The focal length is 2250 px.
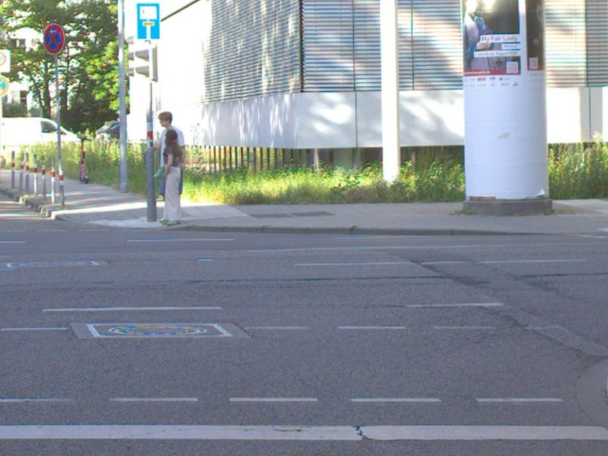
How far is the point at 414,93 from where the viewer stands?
4323 cm

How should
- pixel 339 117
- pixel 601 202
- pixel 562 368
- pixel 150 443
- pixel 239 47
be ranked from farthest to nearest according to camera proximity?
pixel 239 47
pixel 339 117
pixel 601 202
pixel 562 368
pixel 150 443

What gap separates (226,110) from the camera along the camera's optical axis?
63813mm

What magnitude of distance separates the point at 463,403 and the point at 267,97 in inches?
1661

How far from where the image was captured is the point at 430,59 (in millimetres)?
47379

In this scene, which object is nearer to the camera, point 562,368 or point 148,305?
point 562,368

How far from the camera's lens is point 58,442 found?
11.2 metres

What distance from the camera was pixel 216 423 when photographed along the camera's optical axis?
11900 millimetres

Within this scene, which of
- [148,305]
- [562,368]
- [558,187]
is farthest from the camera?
[558,187]

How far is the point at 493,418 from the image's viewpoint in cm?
1228

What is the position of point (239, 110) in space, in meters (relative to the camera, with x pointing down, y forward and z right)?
(-3.15, 60.59, -1.72)

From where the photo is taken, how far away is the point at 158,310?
1864 cm

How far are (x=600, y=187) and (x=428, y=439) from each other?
2949 cm

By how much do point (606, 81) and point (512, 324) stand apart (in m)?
30.9

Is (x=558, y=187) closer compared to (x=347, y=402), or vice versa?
(x=347, y=402)

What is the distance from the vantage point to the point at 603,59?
4787cm

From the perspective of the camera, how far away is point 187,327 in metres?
17.1

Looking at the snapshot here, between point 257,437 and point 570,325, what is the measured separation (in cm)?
644

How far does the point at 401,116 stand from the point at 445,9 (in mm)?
2422

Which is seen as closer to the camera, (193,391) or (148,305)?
(193,391)

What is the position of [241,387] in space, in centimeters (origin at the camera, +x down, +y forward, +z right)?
(94, 1344, -37)

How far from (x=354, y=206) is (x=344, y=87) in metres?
8.29

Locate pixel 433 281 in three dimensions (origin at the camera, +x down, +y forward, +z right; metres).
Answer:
(0.51, 21.68, 1.24)
